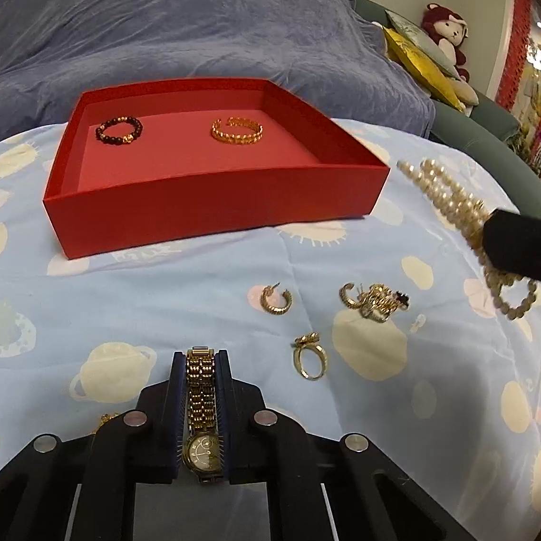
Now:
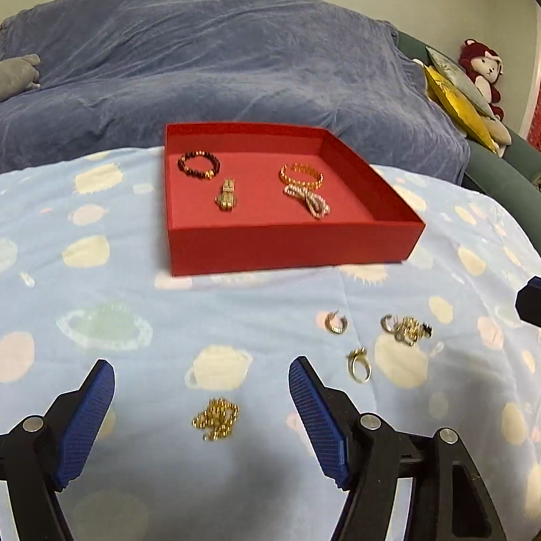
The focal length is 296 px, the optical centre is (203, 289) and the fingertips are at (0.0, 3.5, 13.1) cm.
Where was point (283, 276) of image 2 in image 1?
[204, 244]
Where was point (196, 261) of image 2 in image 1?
[90, 236]
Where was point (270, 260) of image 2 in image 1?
[187, 226]
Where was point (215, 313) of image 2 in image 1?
[113, 301]
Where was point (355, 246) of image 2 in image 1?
[299, 199]
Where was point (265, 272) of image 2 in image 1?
[183, 241]
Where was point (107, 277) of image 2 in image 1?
out of view
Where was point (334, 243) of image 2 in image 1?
[271, 196]
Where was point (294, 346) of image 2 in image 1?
[215, 336]
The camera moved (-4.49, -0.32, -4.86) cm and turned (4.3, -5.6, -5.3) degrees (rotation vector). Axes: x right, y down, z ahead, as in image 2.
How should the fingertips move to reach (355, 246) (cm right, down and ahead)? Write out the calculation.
Same point in image 1: (299, 199)
Lens distortion: too large to triangulate
Depth ~ 23.0 cm
Right of the camera ~ 13.2 cm
Down from the camera ~ -3.7 cm
Offset = (right, down, depth) - fingertips = (13.2, -3.7, 23.0) - (0.0, 3.5, 13.1) = (13.2, -7.2, 9.9) cm
Between the fingers? no
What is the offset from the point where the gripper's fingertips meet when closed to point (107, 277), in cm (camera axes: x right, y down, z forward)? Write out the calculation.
Same point in image 1: out of view, so can't triangulate
Depth ~ 23.1 cm
Right of the camera ~ -7.8 cm
Down from the camera ~ -1.0 cm
Offset = (right, down, depth) - fingertips = (-7.8, -1.0, 23.1) - (0.0, 3.5, 13.1) = (-7.8, -4.5, 10.0) cm
Between the fingers? no
